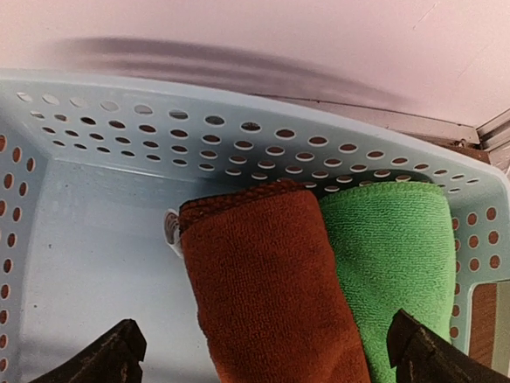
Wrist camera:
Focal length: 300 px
**how far sideways is the perforated light-blue basket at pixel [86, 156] from the tool tip
Options: left 10.6 centimetres | right 10.6 centimetres**
left 10.6 centimetres

**how far sideways is the bright green towel at pixel [389, 229] from the tool tip
Options: left 5.8 centimetres | right 5.8 centimetres**
right 5.8 centimetres

**how far sideways is the rust towel at pixel [279, 327] from the tool tip
(in centimetres)**
right 0.4 centimetres

**How far forward is the perforated light-blue basket, measured from the fingertips along where the gripper points?
Options: 3.6 centimetres | 12.8 centimetres | 8.4 centimetres | 5.5 centimetres**
8.4 centimetres

**What's the distance from my viewpoint to the rust towel at pixel [279, 327]?
Options: 4.9 centimetres | 10.3 centimetres**
10.3 centimetres

**Does pointing the jaws straight at the bright green towel at pixel [389, 229] require an upward or a downward shift in the gripper camera image?
Options: up | down**
up

